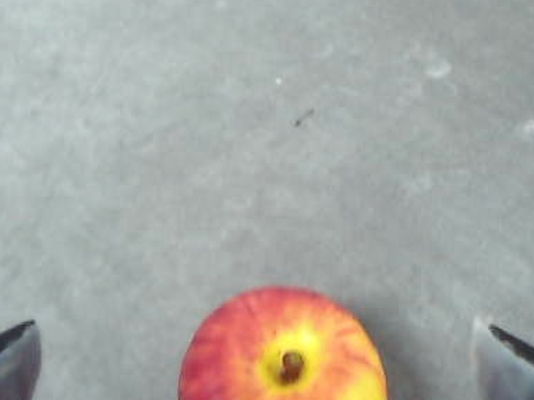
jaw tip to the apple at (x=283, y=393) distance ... 7 centimeters.
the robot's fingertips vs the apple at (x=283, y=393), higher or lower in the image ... Higher.
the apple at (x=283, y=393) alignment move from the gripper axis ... Right 1 centimeter, then down 5 centimeters.
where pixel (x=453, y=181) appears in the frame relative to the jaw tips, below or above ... Above.
